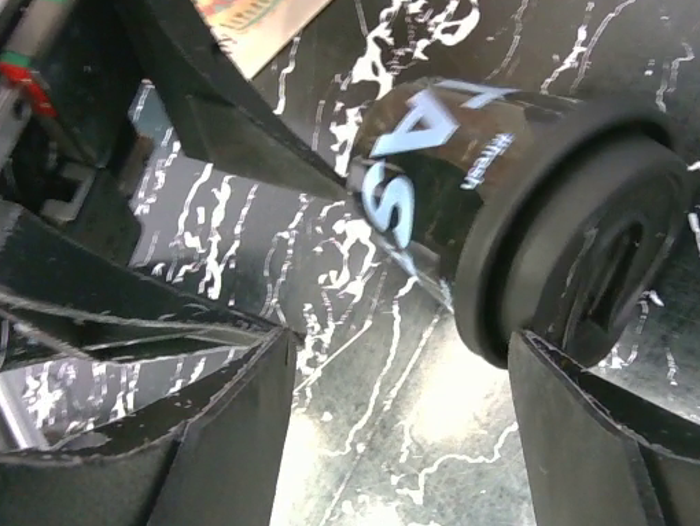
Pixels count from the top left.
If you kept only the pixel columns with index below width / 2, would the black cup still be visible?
no
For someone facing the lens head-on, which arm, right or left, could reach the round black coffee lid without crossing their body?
left
